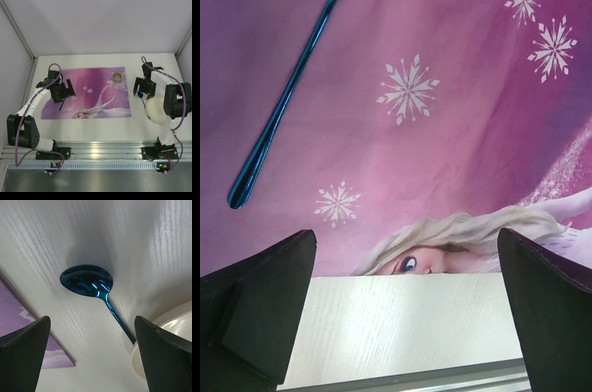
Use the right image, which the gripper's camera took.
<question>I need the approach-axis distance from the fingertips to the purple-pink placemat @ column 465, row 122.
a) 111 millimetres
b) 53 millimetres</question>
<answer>a)</answer>
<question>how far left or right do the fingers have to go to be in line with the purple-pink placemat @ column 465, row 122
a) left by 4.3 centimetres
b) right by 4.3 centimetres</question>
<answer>b)</answer>
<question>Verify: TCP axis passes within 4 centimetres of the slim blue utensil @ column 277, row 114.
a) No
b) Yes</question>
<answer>a)</answer>
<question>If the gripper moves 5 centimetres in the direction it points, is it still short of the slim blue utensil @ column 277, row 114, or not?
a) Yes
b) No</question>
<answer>a)</answer>
